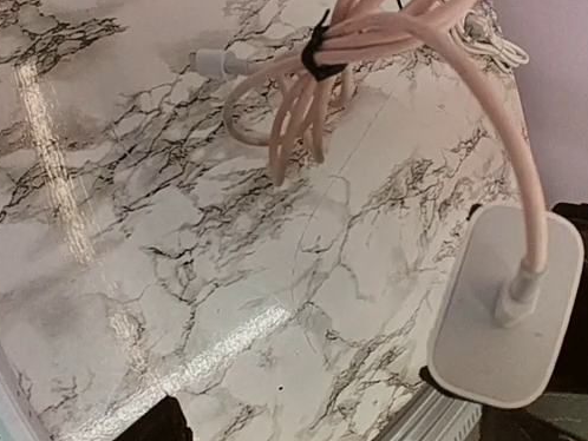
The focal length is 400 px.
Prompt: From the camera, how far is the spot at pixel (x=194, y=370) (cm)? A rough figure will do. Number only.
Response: 24

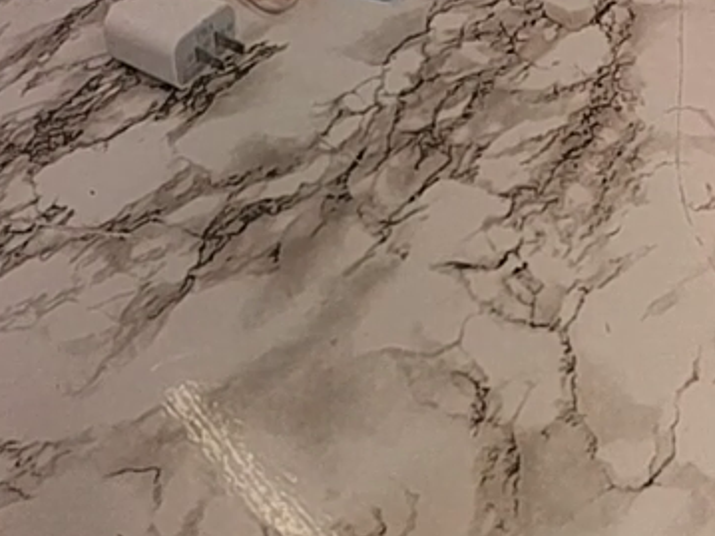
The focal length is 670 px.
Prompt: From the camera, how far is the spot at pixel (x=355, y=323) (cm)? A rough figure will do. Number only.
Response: 22

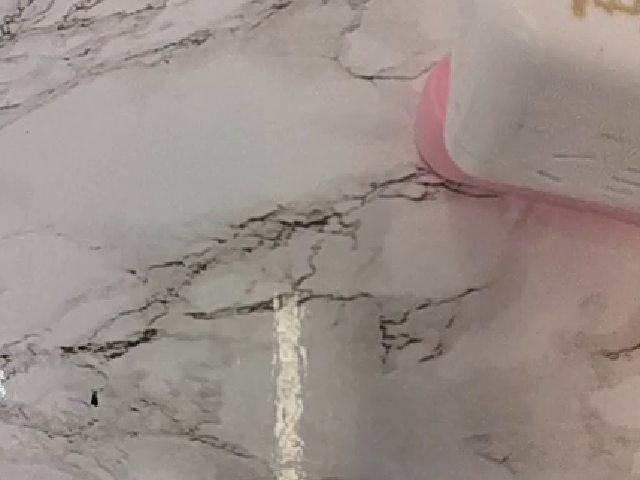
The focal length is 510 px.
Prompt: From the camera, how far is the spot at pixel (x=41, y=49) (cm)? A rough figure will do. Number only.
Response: 17

